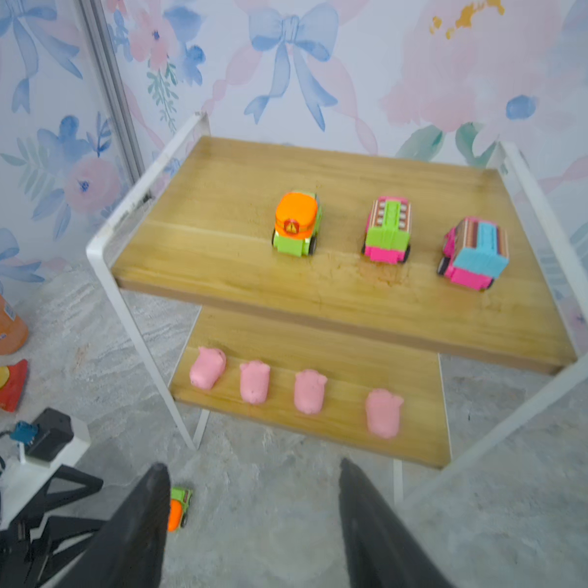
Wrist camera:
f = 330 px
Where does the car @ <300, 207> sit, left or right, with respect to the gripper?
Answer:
Right
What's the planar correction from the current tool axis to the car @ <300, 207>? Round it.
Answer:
Right 3 centimetres; up 4 centimetres
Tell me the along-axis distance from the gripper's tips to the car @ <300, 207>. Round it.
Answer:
15 centimetres
